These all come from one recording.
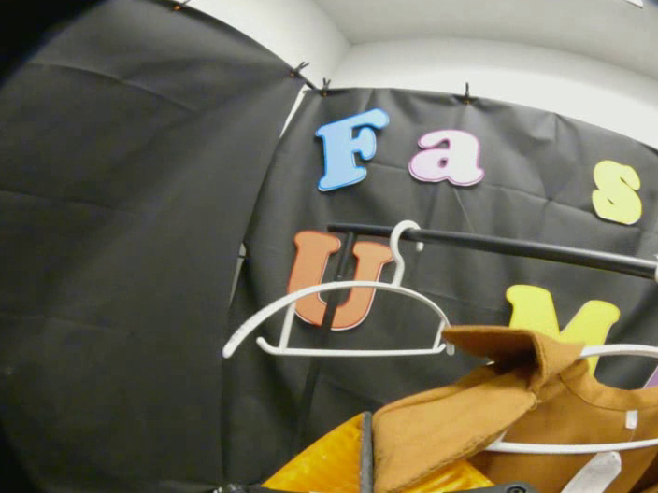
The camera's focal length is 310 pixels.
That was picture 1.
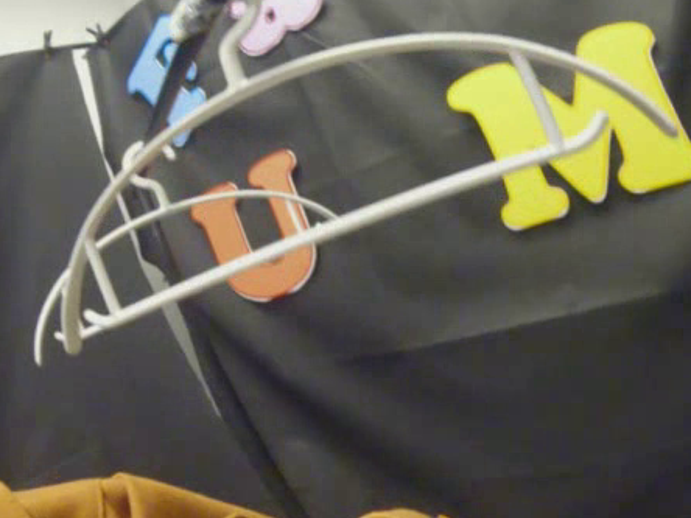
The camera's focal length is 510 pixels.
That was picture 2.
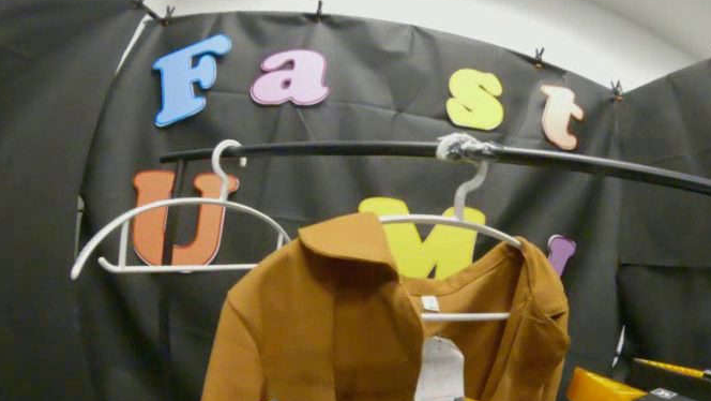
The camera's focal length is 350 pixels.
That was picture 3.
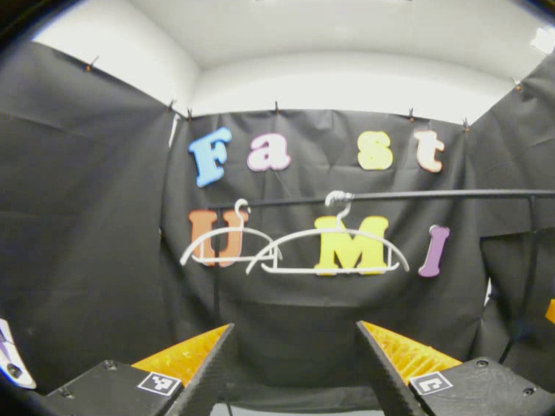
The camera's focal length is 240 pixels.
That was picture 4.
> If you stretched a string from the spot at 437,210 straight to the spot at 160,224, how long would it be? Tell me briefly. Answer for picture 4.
~141.6cm
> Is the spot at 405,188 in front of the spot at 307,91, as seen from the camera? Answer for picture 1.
yes
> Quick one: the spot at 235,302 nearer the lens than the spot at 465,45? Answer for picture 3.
yes
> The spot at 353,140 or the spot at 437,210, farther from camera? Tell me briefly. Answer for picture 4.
That's the spot at 353,140.
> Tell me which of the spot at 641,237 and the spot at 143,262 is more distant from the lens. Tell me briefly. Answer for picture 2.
My answer is the spot at 143,262.
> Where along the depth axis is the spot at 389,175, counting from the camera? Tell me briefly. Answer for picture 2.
About 87.0cm.
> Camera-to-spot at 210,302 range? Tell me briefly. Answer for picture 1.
About 83.6cm.
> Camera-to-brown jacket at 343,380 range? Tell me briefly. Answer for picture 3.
The depth is 23.3cm.
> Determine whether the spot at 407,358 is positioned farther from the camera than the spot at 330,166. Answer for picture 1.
no
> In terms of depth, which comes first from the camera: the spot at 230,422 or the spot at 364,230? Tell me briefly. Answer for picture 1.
The closer one is the spot at 364,230.
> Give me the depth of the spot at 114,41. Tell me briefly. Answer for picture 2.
104.7cm or so.
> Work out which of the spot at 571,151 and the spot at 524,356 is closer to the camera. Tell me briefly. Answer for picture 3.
the spot at 524,356
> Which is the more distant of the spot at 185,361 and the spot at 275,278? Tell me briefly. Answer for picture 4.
I think the spot at 275,278.
